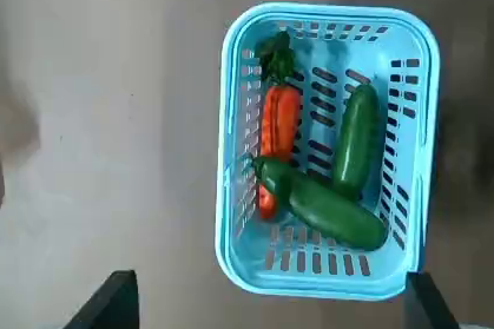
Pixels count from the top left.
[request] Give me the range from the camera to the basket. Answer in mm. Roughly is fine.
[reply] about 447mm
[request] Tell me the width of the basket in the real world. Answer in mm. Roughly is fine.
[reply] about 200mm
